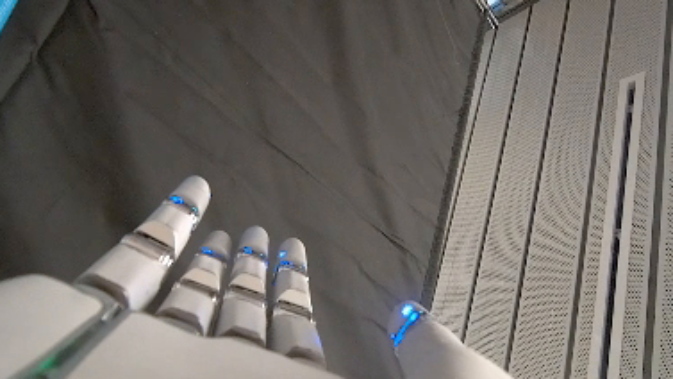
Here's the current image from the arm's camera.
Measure the spot at pixel column 645, row 297 to the spot at pixel column 631, row 90, straight line. [feet]

roughly 2.4 ft

The spot at pixel column 16, row 256 to the spot at pixel column 566, row 95, how far? [feet]

roughly 6.1 ft

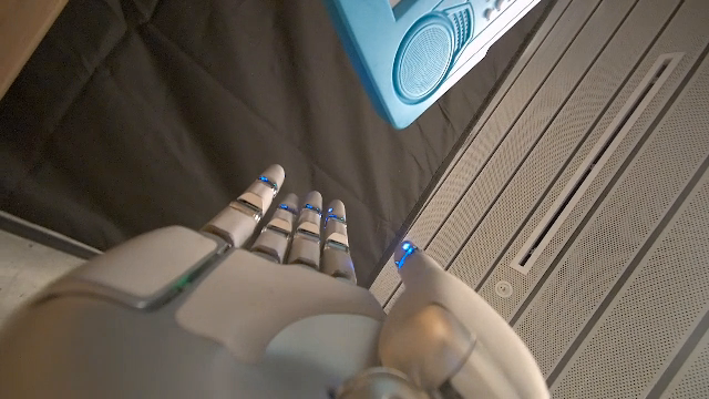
Measure the spot at pixel column 95, row 236 to the spot at pixel column 92, row 149, straight line. [feet]

roughly 0.5 ft

The spot at pixel column 362, row 146 to the spot at pixel column 149, row 63, how far? [feet]

roughly 1.5 ft

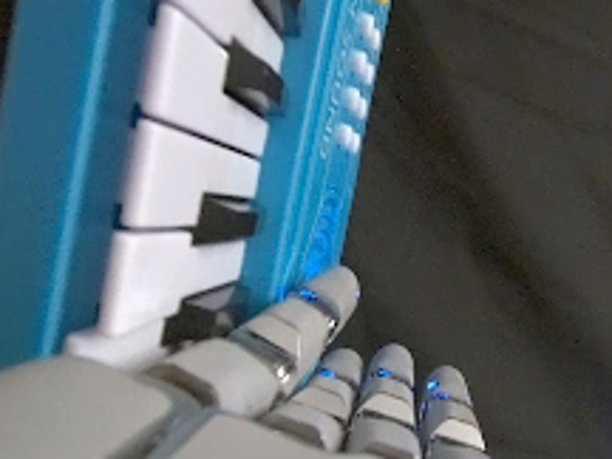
Measure the spot at pixel column 585, row 293 to the spot at pixel column 383, row 321, straight line. [feet]

roughly 0.6 ft

The spot at pixel column 522, row 381 to the spot at pixel column 585, row 406, how far? [feet]

roughly 0.2 ft

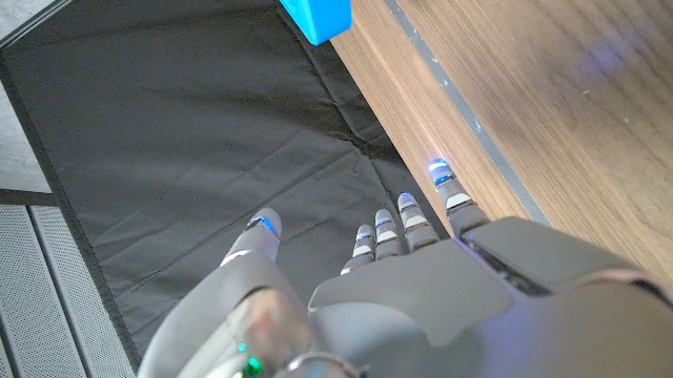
Measure the spot at pixel column 493, row 34 to the spot at pixel column 518, row 133, straight line. [feet]

roughly 0.2 ft

The spot at pixel column 113, row 98 to the spot at pixel column 555, row 153, how far? [feet]

roughly 3.0 ft

